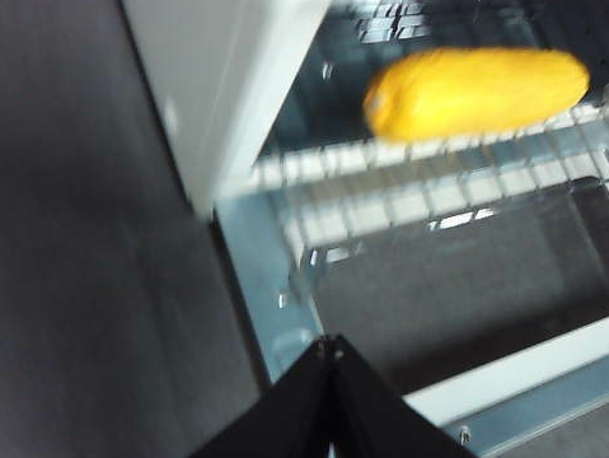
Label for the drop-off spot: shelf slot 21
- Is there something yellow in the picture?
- Yes, there is something yellow near the top right.
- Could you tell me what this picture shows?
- A blurry, tilted close-up shows a yellow elongated object on a pale slatted rack within a metal frame, with a dark surface to the left and a black gripper tip at the bottom.
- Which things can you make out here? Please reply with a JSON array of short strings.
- ["yellow elongated object", "white slatted rack", "grey metal frame", "white panel", "dark surface", "black gripper tip"]
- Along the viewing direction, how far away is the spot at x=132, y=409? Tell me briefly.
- The distance from the camera to the spot at x=132, y=409 is 0.288 m.
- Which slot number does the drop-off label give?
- The label gives slot 21.
